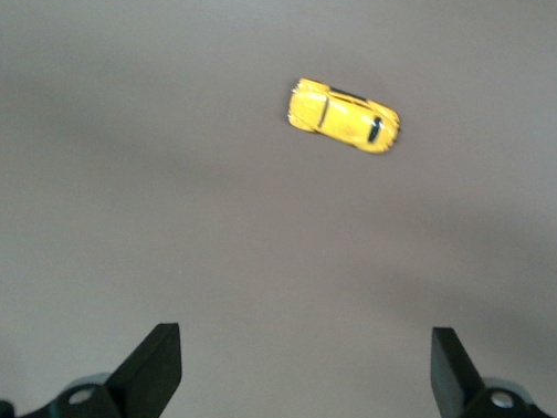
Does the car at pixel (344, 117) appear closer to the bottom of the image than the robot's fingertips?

No

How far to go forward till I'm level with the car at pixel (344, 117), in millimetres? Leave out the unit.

242

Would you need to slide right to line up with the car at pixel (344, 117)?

Yes

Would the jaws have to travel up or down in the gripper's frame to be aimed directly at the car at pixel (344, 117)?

up

